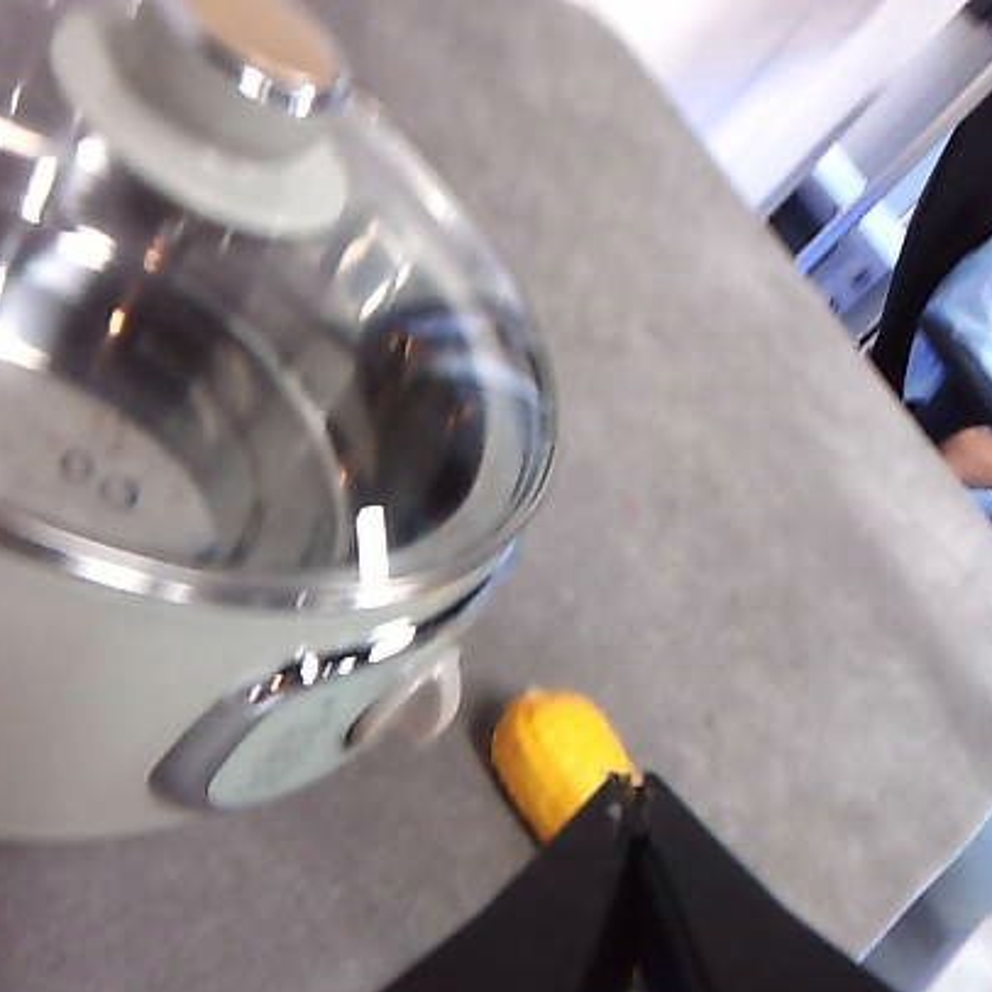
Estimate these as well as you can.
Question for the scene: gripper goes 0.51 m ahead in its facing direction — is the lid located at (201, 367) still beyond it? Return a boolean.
False
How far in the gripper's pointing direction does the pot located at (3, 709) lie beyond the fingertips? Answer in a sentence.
Looking down the gripper's axis, the fingertips are behind the pot located at (3, 709) by 3.7 in.
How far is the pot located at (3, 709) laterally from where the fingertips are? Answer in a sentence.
Compared with the fingertips, the pot located at (3, 709) sits off to the side by 5.2 in to the left.
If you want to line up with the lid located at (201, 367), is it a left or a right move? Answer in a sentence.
Measured against the claw, the lid located at (201, 367) lies left.
